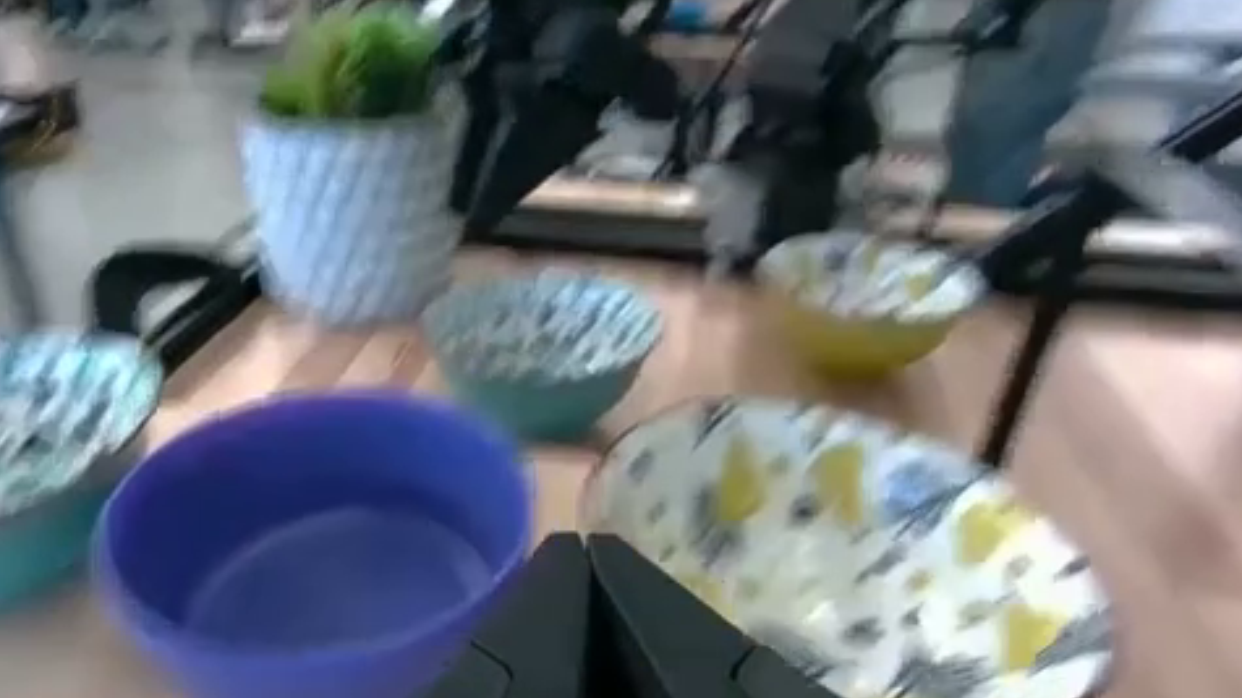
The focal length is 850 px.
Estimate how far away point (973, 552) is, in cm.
22.4
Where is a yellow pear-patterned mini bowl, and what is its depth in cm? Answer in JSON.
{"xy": [864, 547], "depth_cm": 24.6}
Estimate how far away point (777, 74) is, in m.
0.567
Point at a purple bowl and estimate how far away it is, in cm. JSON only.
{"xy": [312, 547], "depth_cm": 28.9}
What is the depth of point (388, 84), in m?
0.499
